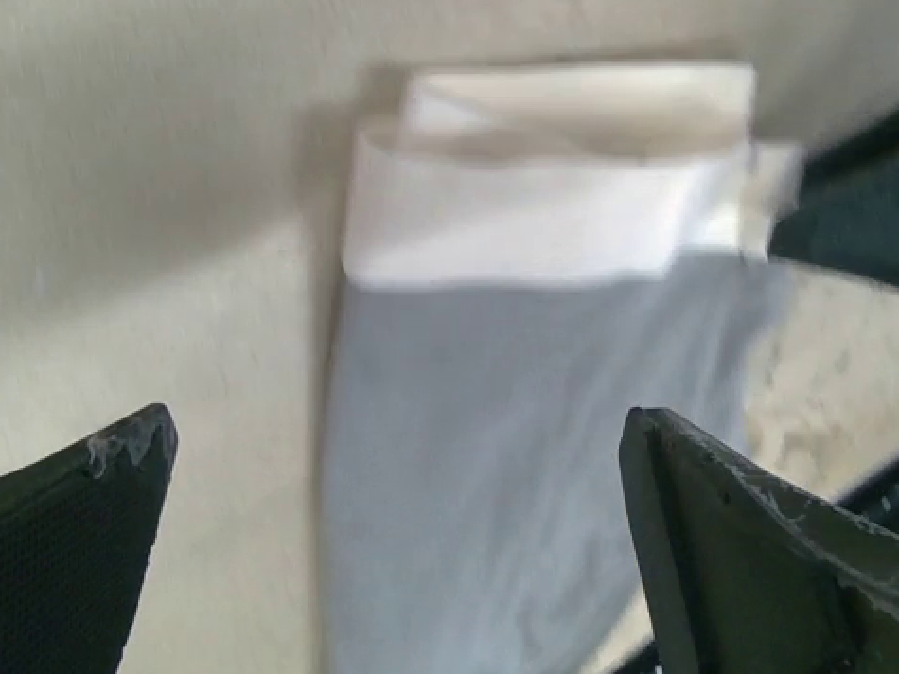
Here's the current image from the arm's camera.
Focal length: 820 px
Would the ribbed grey fabric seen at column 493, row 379 remain out ahead of the end effector after it moves 10 cm forward? Answer yes or no.
No
gripper axis vs the ribbed grey fabric: inside 4 cm? Answer yes or no.
No
